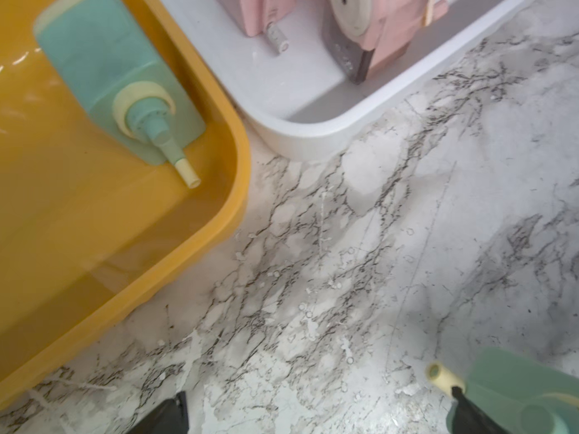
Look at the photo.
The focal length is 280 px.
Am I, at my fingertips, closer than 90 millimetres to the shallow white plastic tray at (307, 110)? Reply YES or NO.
NO
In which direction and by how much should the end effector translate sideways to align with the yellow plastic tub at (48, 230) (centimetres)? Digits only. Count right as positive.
-20.1
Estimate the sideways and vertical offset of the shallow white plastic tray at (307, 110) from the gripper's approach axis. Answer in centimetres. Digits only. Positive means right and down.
[-0.4, -8.3]
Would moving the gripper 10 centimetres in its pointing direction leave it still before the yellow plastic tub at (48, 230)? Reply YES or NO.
YES
